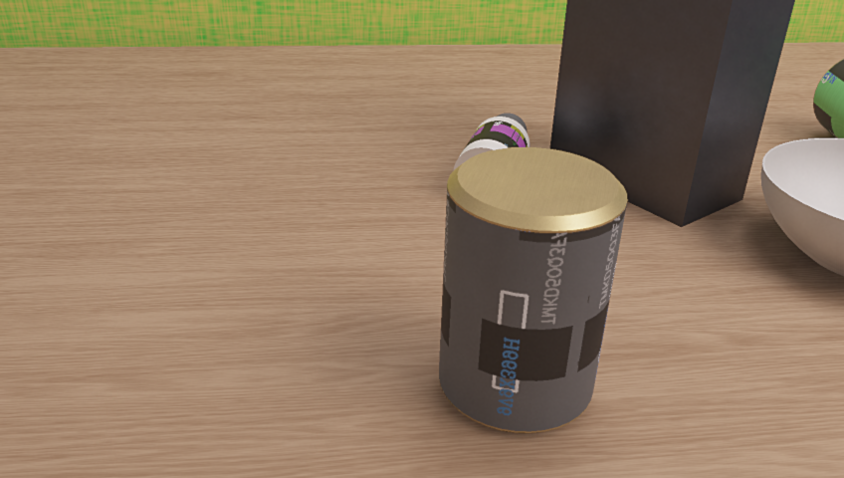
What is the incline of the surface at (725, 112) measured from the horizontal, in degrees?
90
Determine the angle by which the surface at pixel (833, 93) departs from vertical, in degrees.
15
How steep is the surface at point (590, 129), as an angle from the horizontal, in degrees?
90
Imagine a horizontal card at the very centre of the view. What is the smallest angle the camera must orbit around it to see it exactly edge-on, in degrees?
30
